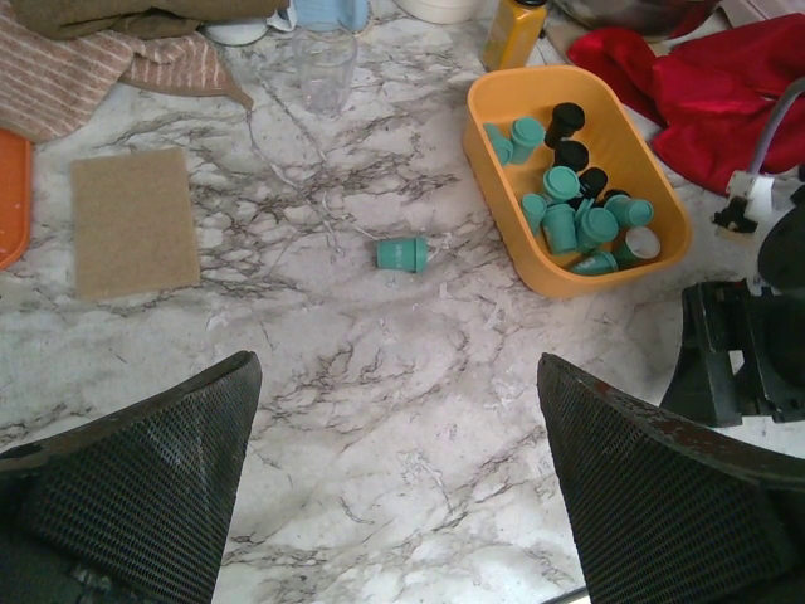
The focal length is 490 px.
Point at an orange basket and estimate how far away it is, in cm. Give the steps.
Location: (507, 95)
Opposite edges: (490, 209), (643, 141)
Size in the image = √((643 − 490)² + (209 − 141)²) = 167 px
Real size ≈ 16.7 cm
Distance from the camera = focal length × real size / size in the image = 490 × 16.7 / 167 = 49.0 cm
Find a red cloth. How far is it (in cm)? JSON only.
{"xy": [713, 91], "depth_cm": 58.6}
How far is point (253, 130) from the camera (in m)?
0.506
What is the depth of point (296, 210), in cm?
47.4
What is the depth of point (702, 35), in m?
0.658
